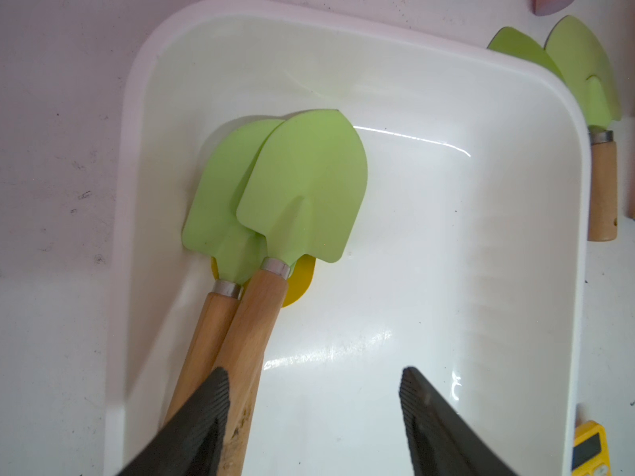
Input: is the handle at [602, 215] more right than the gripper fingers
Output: Yes
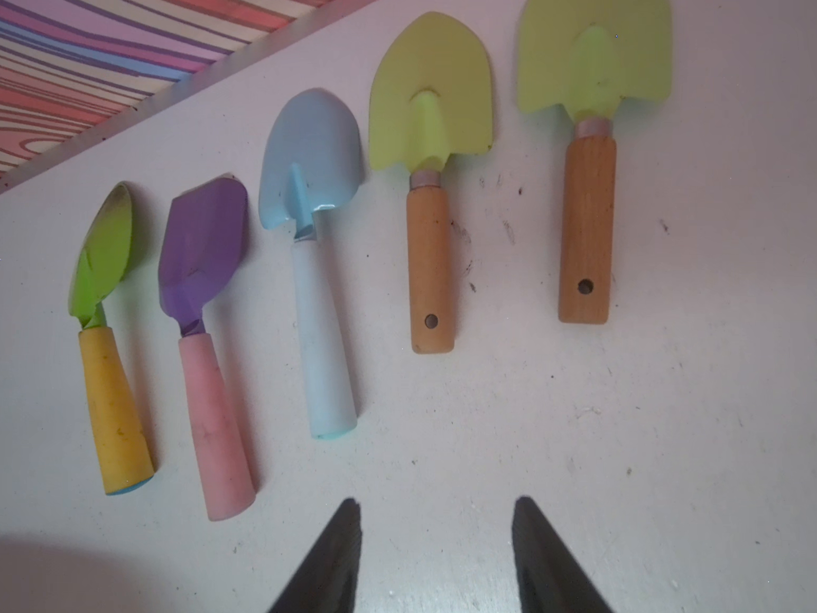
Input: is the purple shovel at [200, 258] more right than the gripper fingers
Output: No
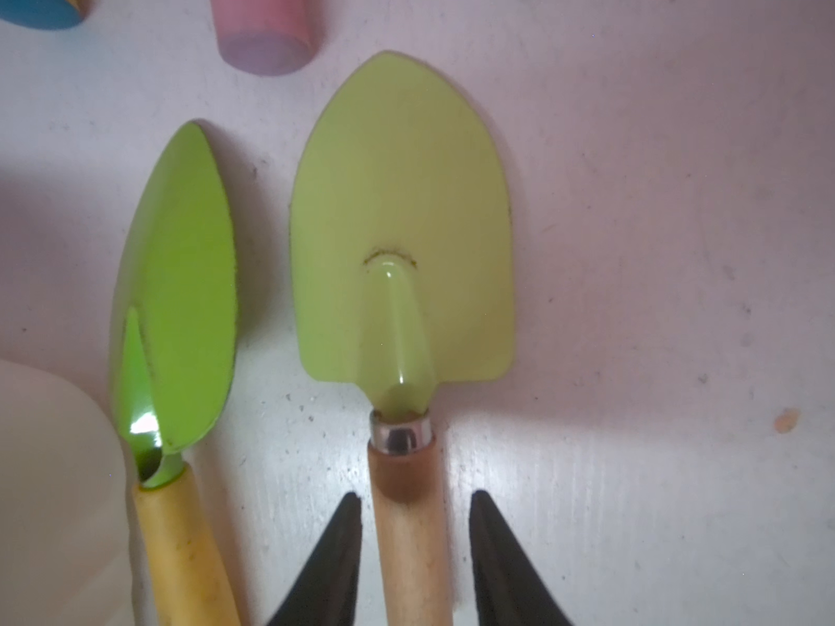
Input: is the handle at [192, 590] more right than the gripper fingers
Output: No
